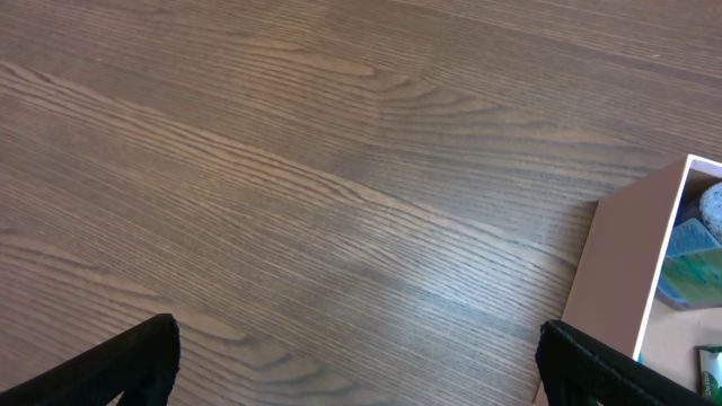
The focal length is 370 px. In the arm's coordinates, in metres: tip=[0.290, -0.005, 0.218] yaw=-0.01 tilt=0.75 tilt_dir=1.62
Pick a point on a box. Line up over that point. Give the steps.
Box: pixel (613, 309)
Going straight down, the gripper lands at: (376, 319)
Gap right in the image ≈ 0.154 m
Gap up in the image ≈ 0.008 m
Image right, in the arm's axes = (cos(yaw), sin(yaw)) = (cos(-0.01), sin(-0.01)) = (1.000, -0.010)
Image up, in the arm's axes = (-sin(yaw), cos(yaw)) = (0.010, 1.000)
Move = gap right × image right + gap up × image up = 0.154 × (1.000, -0.010) + 0.008 × (0.010, 1.000) = (0.154, 0.006) m
Goal = tip + move = (0.290, -0.005) + (0.154, 0.006) = (0.444, 0.001) m
Length of the move = √(0.154² + 0.006²) = 0.154 m
Lined up to begin with (within 0.02 m)? 0.154 ≥ 0.02, so no
